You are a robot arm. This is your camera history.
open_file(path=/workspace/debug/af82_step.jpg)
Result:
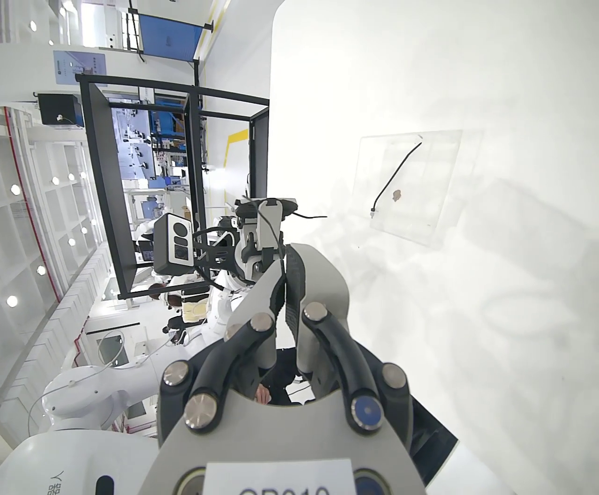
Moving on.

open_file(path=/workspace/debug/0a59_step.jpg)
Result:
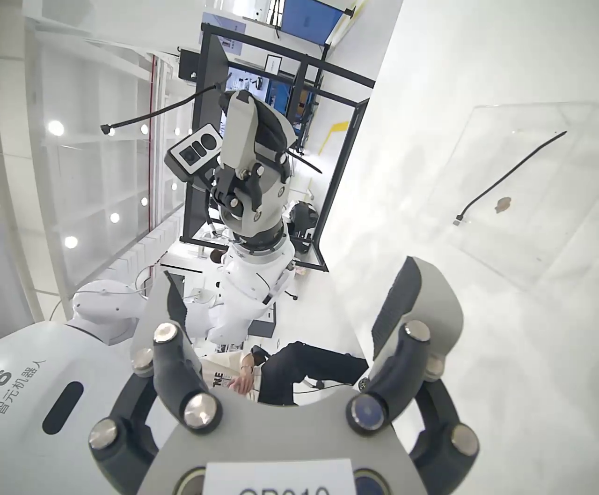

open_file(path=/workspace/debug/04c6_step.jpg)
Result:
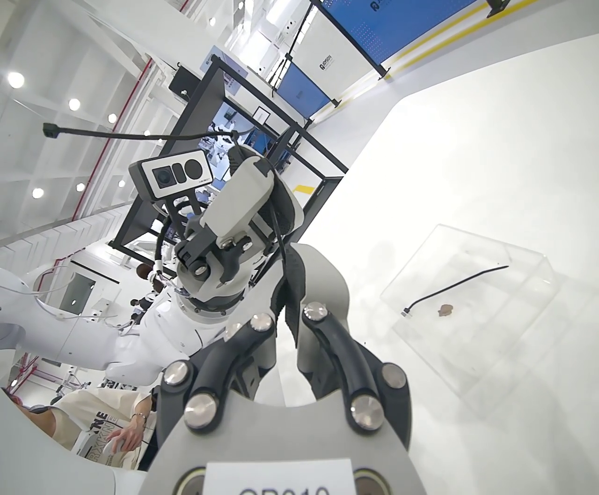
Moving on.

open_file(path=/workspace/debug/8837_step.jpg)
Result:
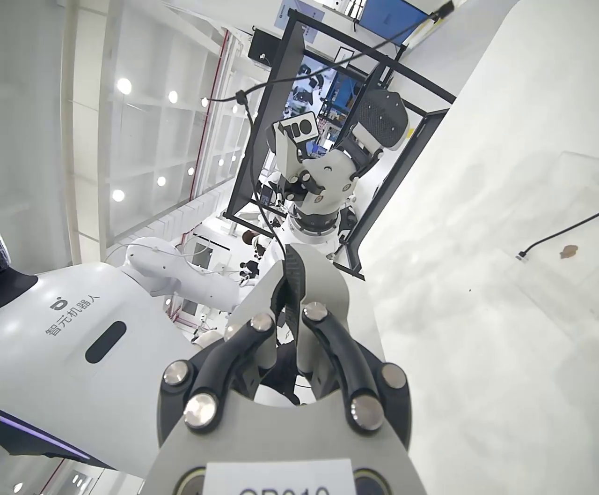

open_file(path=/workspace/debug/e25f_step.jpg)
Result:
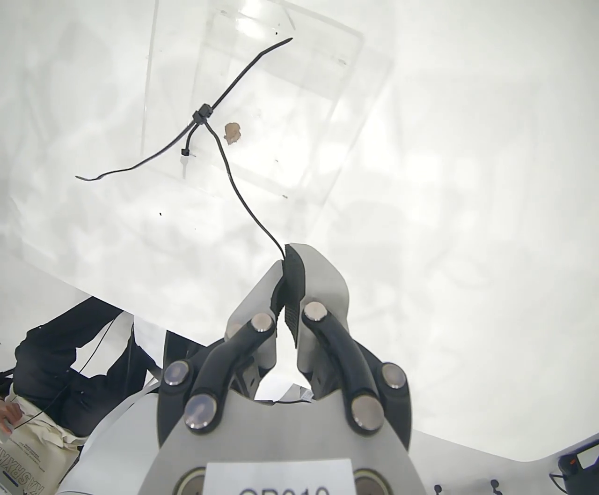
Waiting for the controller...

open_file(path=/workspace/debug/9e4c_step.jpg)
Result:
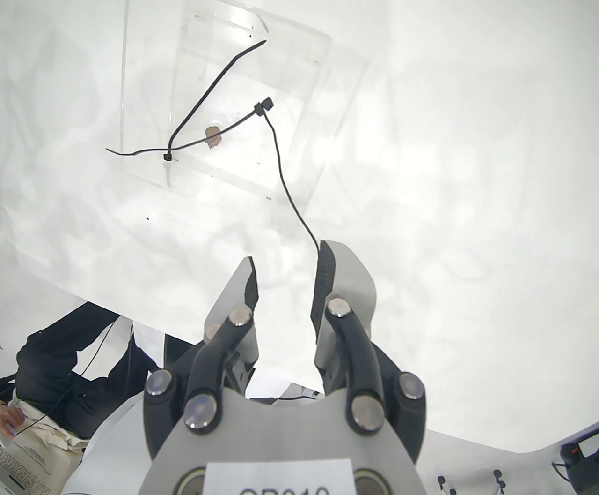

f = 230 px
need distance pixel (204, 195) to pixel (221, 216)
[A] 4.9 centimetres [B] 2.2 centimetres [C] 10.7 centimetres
B
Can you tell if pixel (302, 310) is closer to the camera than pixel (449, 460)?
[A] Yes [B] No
A
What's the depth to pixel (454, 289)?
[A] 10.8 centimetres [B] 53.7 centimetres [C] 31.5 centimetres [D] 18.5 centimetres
D
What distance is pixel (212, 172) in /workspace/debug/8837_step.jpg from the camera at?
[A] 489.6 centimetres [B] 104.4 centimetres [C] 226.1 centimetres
A
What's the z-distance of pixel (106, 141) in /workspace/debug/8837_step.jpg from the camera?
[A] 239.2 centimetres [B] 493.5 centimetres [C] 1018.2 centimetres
A
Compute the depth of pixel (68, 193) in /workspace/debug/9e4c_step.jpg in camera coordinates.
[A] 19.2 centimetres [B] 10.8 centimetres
A
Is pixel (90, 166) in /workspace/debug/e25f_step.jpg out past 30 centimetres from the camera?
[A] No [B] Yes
A
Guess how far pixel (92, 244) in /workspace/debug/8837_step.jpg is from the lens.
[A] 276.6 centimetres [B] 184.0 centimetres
A
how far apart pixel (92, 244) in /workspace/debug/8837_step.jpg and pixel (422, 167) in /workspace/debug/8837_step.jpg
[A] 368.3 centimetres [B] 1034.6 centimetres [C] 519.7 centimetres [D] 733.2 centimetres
A
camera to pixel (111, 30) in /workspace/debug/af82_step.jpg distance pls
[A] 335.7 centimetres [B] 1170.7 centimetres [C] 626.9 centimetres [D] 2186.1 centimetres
A
